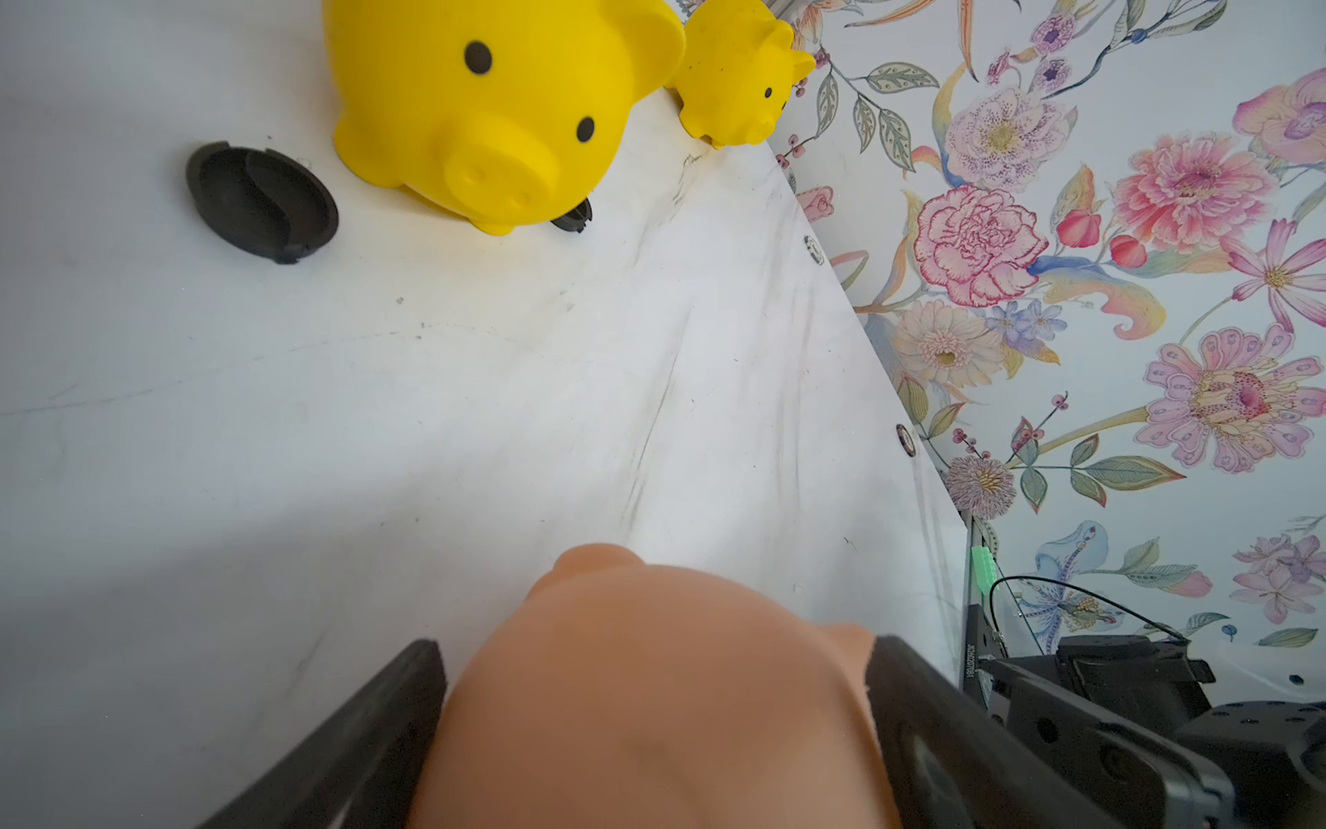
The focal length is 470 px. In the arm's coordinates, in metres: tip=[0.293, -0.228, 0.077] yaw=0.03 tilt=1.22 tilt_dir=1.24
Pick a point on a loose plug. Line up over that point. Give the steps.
Loose plug: at (262, 204)
Going straight down, the gripper lands at: (657, 667)
Offset right in the picture ≈ -0.103 m
Offset up in the picture ≈ 0.113 m
Picture right, in the arm's axes = (cos(yaw), sin(yaw)) = (cos(0.03), sin(0.03)) = (1.000, 0.030)
Picture up, in the arm's axes = (-sin(yaw), cos(yaw)) = (-0.030, 1.000)
Move = offset right · picture right + offset up · picture up = -0.103 · (1.000, 0.030) + 0.113 · (-0.030, 1.000) = (-0.106, 0.110) m
New position = tip + move = (0.293, -0.228) + (-0.106, 0.110) = (0.187, -0.118) m
Distance to move = √((-0.106)² + 0.110²) = 0.153 m
Lined up to begin with (within 0.02 m)? 0.153 ≥ 0.02, so no
